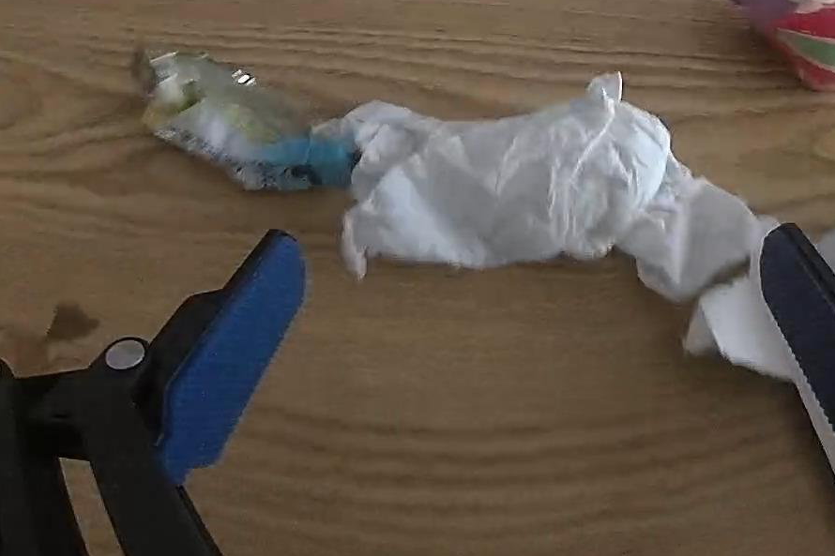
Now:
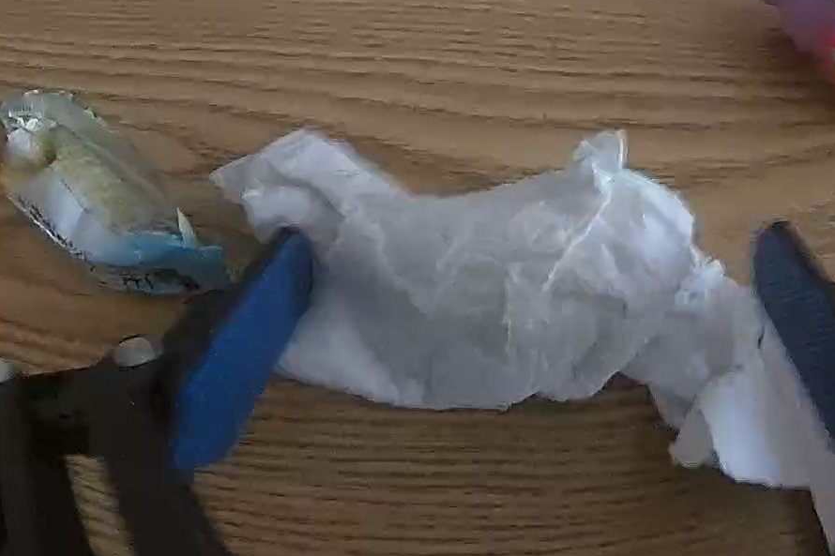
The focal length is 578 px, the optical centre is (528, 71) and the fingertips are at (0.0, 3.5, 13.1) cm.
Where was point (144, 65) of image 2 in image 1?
[256, 41]
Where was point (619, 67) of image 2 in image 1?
[622, 48]
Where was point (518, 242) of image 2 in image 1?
[556, 143]
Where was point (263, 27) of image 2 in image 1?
[351, 17]
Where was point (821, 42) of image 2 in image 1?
[772, 26]
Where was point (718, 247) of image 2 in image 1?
[696, 165]
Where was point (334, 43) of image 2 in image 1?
[407, 28]
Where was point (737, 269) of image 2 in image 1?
[711, 179]
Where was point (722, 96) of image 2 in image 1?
[702, 68]
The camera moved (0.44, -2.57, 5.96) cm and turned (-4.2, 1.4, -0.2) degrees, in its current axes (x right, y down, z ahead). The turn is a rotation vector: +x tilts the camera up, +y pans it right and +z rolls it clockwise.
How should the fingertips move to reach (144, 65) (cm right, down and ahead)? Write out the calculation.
Same point in image 1: (256, 41)
Lens distortion: too large to triangulate
Depth ≈ 14.7 cm
Right of the camera ≈ -11.6 cm
Down from the camera ≈ -0.2 cm
From the fingertips = (right, down, depth) - fingertips = (-11.6, -0.2, 14.7) - (0.0, 3.5, 13.1) = (-11.6, -3.7, 1.6) cm
Would the fingertips close on that exact spot? no
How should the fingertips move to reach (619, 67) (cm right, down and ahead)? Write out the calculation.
Same point in image 1: (622, 48)
Lens distortion: small
Corrected for the turn = (622, 48) rotated by (4.2, -1.4, 0.2) degrees = (608, 6)
Disparity in y = 6 - 67 = -61 px
Pixels from centre = 6 - 71 = -65 px
Depth = (focal length * move down - pixels from centre * move ahead) / disparity = (578 * (-2.57) - (-65) * 5.96) / (-61) = (-1485.46 - (-387.4)) / (-61) = -1098.06 / (-61) = 18.0 cm
Right of the camera = (x - centre x) * depth / focal length = (619 - 528) * 18.0 / 578 = 2.8 cm
Down from the camera = (y - centre y) * depth / focal length = (67 - 71) * 18.0 / 578 = -0.1 cm
From the fingertips = (right, down, depth) - fingertips = (2.8, -0.1, 18.0) - (0.0, 3.5, 13.1) = (2.8, -3.6, 4.9) cm
Would the fingertips close on that exact spot? no
